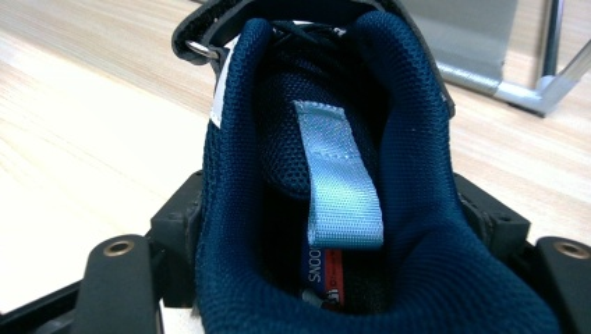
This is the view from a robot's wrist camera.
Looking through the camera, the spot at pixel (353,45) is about 84 millimetres away.
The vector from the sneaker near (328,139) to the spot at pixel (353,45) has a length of 27 millimetres.
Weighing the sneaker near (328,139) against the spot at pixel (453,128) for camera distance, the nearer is the sneaker near (328,139).
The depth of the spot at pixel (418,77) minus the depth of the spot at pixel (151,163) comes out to -107 millimetres.
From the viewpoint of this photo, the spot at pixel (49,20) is 254 millimetres away.
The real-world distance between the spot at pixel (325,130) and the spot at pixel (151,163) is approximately 132 millimetres.
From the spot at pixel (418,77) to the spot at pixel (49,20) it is 316 millimetres.
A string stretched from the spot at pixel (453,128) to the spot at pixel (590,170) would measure 78 millimetres.
